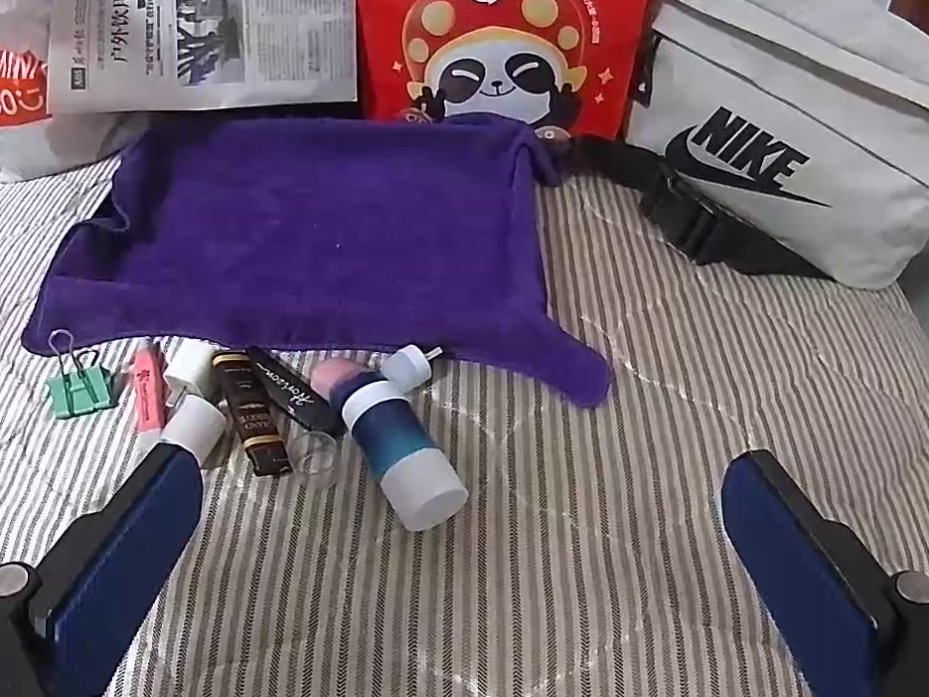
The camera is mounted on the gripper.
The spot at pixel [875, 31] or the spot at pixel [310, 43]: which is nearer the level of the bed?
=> spot at pixel [310, 43]
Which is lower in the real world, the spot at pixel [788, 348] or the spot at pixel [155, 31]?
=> spot at pixel [788, 348]
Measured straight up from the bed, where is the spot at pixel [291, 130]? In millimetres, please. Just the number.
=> 34
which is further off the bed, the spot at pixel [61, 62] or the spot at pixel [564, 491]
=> spot at pixel [61, 62]
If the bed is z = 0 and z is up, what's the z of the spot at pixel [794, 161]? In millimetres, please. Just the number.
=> 85
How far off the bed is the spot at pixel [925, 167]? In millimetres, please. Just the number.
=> 126
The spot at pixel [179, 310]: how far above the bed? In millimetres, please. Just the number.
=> 26
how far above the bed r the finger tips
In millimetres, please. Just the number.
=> 178
